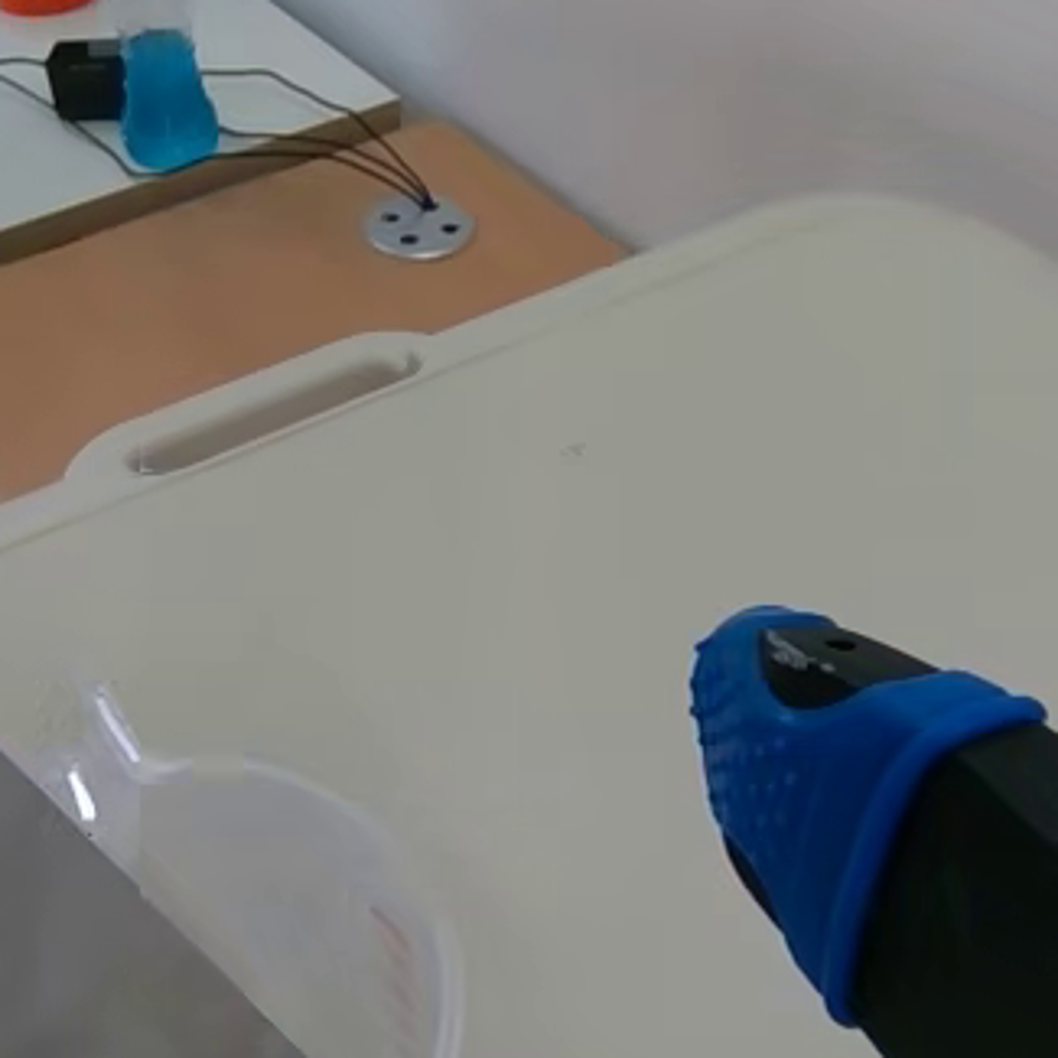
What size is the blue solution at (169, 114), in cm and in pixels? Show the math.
True span ≈ 9.1 cm
Edges: (169, 30), (169, 170)
Span in the image = 170 - 30 = 140 px
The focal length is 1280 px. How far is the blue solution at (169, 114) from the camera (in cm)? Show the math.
Distance from the camera = focal length × true span / span in the image = 1280 × 9.1 / 140 = 83.2 cm
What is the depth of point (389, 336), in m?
0.437
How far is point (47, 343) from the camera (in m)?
0.796
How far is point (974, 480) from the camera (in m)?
0.382
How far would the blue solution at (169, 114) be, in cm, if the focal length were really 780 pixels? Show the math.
Distance from the camera = focal length × true span / span in the image = 780 × 9.1 / 140 = 50.7 cm
